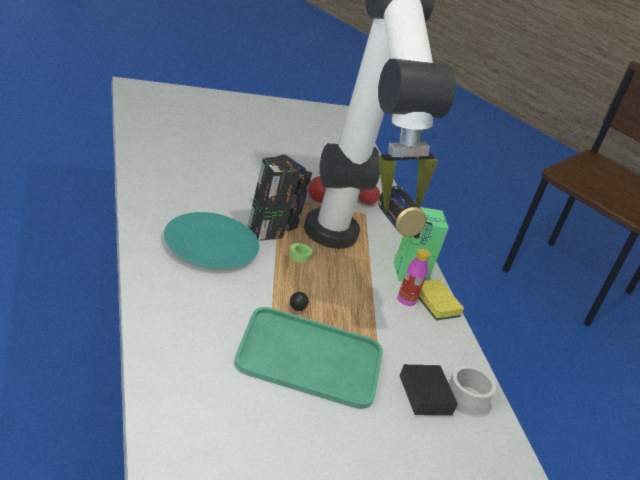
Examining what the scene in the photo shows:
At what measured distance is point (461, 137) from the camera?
4.405 meters

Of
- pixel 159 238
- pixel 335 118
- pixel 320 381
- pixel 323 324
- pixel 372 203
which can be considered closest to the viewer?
pixel 320 381

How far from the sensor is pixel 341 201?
209.1 centimetres

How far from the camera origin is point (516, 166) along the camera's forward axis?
4275 mm

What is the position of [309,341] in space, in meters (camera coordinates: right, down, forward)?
(-0.022, 0.214, 1.819)

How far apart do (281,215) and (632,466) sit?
144.3 centimetres

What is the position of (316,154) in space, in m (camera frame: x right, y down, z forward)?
(-0.010, -0.251, 2.525)

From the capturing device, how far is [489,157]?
14.064 feet

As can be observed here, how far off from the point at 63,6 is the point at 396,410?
3609 millimetres

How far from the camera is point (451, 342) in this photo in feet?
6.358

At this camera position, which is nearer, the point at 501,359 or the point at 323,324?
the point at 323,324

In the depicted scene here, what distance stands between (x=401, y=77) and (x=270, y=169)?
1.570 ft

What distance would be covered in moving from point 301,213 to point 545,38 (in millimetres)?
2883

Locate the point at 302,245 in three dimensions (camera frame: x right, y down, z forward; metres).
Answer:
(-0.042, 0.013, 2.081)

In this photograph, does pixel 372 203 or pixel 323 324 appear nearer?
pixel 323 324

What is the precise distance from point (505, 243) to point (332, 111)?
3.914 feet

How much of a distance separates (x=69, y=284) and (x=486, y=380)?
1.506 metres

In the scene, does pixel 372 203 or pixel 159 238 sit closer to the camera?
pixel 159 238

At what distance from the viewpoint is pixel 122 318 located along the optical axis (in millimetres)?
1746

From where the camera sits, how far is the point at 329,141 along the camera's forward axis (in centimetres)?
261.4

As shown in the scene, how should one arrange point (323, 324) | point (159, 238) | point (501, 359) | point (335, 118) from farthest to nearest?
point (501, 359)
point (335, 118)
point (159, 238)
point (323, 324)

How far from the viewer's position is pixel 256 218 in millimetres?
2082

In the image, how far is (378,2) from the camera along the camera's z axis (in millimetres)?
1813
